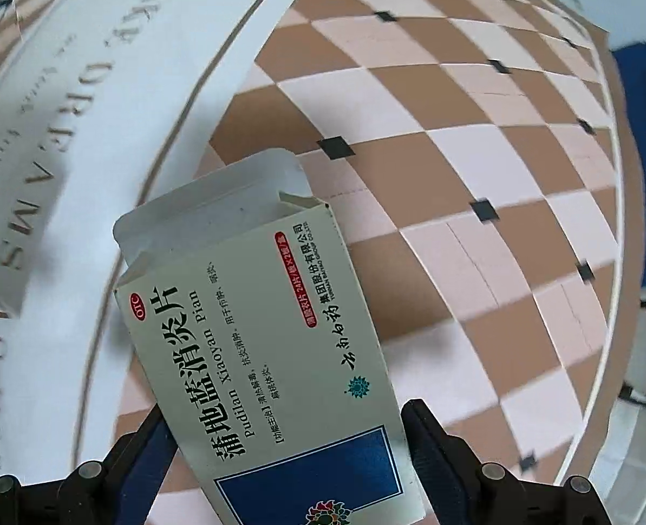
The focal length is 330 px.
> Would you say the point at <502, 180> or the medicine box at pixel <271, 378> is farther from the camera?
the point at <502, 180>
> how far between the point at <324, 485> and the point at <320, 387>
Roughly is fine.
4 centimetres
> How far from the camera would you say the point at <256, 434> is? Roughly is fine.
10 centimetres
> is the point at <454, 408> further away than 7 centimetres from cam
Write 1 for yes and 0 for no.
1
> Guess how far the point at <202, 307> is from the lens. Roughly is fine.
10 centimetres
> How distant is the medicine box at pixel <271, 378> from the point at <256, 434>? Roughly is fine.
2 centimetres
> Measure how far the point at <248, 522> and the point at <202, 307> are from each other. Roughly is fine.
8 centimetres
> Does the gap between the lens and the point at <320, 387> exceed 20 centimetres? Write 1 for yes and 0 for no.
0
